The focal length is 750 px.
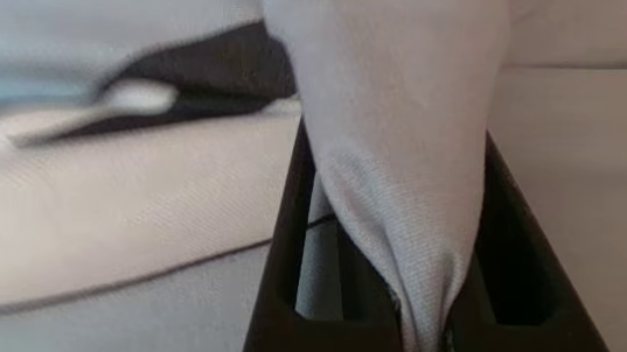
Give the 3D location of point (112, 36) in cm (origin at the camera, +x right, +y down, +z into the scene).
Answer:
(-9.1, -6.3, 33.9)

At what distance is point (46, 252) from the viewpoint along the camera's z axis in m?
0.297

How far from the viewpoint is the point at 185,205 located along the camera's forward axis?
30.1cm

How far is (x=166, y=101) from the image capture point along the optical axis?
12.57 inches

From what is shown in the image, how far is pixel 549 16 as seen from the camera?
32.4cm

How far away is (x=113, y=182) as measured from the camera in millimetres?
307

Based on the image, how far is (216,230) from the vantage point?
29.6 cm

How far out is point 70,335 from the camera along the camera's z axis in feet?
0.940

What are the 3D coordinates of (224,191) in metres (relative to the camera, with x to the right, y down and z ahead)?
(-0.035, 0.006, 0.300)

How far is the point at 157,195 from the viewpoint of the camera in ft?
0.996

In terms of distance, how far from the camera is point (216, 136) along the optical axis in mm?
306
